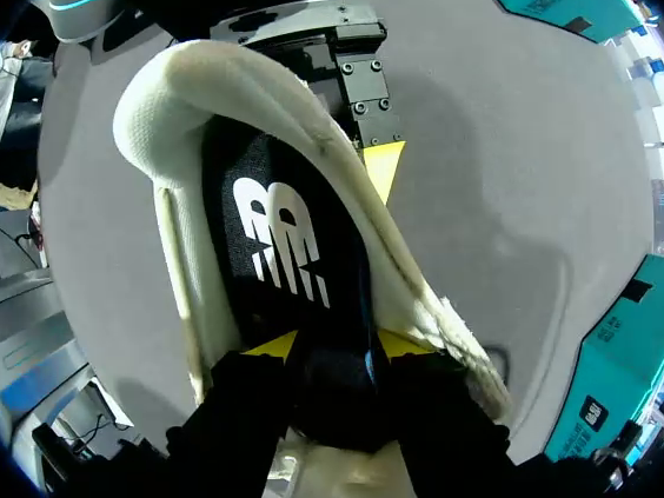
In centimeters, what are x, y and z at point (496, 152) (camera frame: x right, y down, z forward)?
(12.3, -7.2, 14.8)

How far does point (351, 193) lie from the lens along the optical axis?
0.07m

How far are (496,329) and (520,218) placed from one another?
94 millimetres

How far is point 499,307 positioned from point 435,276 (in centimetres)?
7.3

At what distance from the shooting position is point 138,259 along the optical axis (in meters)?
0.16

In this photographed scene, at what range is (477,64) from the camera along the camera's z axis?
13.5 centimetres

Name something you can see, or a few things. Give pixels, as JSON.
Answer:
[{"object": "dark insole", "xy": [278, 241]}]

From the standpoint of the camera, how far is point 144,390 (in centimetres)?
18.4

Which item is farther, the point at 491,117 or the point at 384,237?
the point at 491,117

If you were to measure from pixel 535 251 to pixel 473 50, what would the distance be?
17.9 centimetres

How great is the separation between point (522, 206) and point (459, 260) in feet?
0.24

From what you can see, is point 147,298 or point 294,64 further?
point 147,298

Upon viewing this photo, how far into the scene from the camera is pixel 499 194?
153mm

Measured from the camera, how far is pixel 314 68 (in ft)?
0.46

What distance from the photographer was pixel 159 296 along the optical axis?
0.16m

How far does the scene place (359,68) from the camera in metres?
0.09

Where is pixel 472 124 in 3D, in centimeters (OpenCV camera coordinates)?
(10.3, -9.0, 14.5)

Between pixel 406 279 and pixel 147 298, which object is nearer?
pixel 406 279
